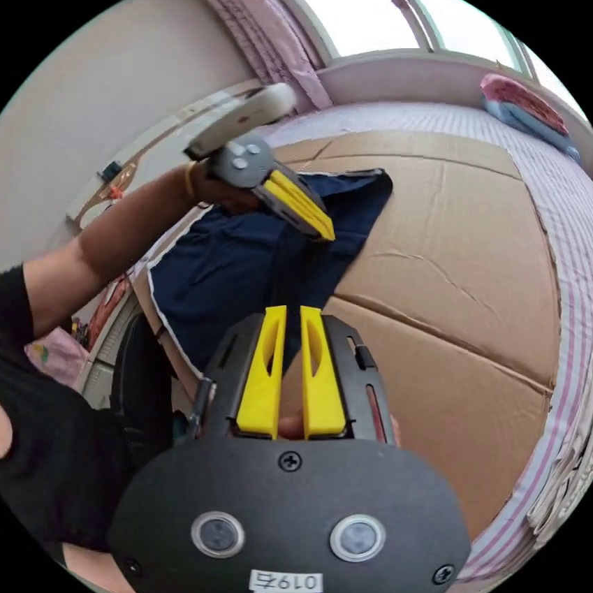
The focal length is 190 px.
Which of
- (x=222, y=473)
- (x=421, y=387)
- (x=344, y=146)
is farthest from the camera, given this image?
(x=344, y=146)

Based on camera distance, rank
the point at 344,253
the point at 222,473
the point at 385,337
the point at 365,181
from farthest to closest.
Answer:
the point at 365,181
the point at 344,253
the point at 385,337
the point at 222,473

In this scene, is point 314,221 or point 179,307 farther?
point 179,307

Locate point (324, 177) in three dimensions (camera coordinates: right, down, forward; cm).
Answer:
(9.4, -39.2, 57.8)

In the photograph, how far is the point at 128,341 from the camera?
62.7 centimetres

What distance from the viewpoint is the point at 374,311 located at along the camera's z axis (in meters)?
0.29

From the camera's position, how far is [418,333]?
0.809 feet

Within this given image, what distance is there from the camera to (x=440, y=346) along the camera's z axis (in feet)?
0.73

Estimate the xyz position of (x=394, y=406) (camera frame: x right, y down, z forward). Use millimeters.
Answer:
(129, 139, 209)

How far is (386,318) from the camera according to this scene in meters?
0.28

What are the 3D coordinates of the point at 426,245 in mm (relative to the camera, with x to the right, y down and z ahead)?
(241, -98, 314)

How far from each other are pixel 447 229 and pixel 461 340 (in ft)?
0.75

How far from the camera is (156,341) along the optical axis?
676mm

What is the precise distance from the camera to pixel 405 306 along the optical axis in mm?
275

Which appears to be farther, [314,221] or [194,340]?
[194,340]

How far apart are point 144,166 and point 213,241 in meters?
1.49

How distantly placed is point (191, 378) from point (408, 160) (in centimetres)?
86.1

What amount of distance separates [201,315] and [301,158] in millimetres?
814

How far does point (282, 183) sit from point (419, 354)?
11.93 inches

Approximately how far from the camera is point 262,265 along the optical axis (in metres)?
0.45

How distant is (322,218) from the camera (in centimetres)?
30.3

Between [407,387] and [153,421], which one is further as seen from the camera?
[153,421]

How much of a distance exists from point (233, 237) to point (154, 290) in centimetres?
37.4
